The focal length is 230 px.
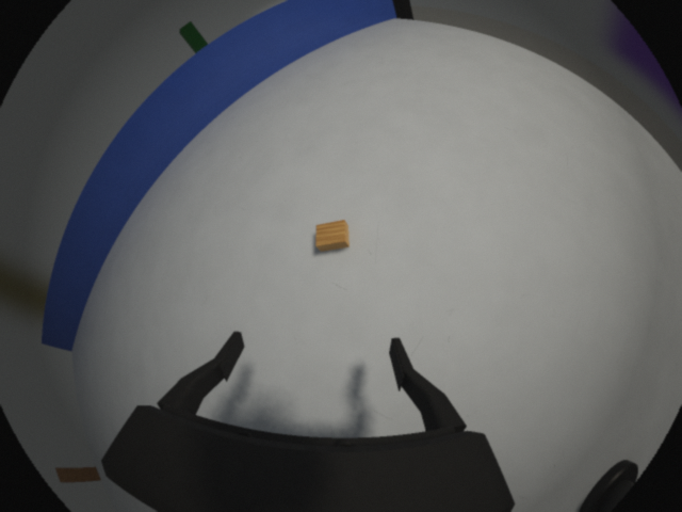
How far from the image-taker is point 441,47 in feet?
1.097

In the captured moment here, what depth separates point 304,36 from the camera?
44.2cm

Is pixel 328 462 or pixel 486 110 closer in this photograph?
pixel 328 462

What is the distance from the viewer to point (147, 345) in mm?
279

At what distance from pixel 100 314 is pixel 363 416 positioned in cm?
76.4

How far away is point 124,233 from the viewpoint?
473 millimetres

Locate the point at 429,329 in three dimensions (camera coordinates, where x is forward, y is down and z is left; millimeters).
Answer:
(177, 61, -74)

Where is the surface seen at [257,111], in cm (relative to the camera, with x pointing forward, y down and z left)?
(41.1, -31.3, 18.1)

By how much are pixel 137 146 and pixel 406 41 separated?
29.06 inches

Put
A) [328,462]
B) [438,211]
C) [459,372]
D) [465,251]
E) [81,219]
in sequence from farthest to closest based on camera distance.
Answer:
[81,219] > [438,211] > [465,251] > [459,372] > [328,462]

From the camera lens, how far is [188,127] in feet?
1.507

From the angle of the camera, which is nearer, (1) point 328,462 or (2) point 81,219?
(1) point 328,462

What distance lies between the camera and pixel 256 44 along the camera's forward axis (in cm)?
39.6

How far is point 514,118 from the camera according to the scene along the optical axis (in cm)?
22.0

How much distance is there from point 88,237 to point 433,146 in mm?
913

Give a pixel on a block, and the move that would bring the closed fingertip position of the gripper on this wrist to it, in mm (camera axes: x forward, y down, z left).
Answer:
(333, 236), offset (90, -72, -8)

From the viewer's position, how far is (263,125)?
0.373 metres

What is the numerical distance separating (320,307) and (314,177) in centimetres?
16.0
